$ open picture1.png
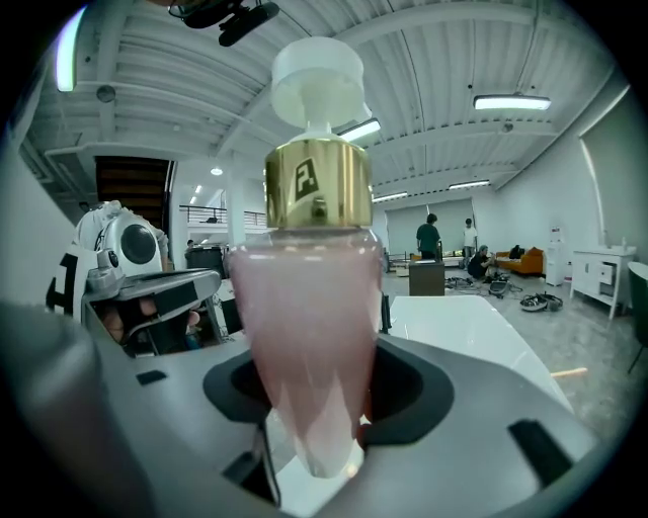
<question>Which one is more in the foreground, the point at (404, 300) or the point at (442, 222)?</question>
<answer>point at (404, 300)</answer>
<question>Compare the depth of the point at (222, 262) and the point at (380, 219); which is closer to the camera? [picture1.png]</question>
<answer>point at (222, 262)</answer>
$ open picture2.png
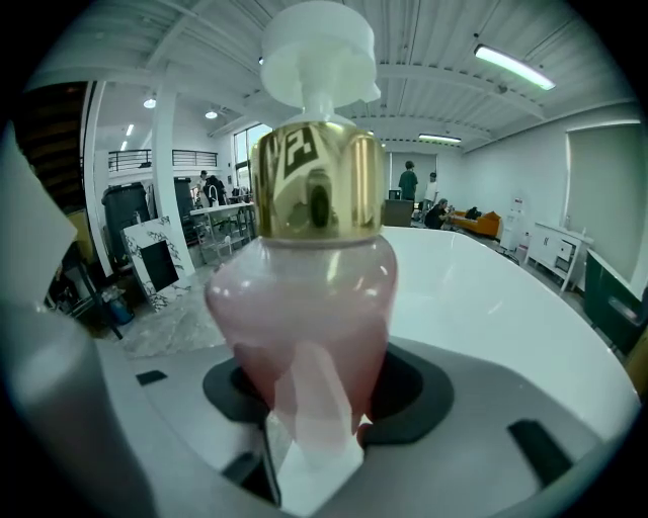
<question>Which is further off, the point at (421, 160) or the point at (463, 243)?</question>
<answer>point at (421, 160)</answer>
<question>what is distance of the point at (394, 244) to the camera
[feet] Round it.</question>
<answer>3</answer>
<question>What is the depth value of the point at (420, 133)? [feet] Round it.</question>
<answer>11</answer>
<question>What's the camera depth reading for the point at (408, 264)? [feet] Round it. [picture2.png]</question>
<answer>3</answer>
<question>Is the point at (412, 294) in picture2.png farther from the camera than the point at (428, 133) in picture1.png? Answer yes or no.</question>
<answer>no</answer>
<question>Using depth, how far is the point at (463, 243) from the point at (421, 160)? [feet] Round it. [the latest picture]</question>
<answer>18</answer>
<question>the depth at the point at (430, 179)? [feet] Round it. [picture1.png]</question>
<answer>12</answer>
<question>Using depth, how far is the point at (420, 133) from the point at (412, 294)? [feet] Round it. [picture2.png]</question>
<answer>17</answer>
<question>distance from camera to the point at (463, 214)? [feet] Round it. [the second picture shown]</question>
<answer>13</answer>
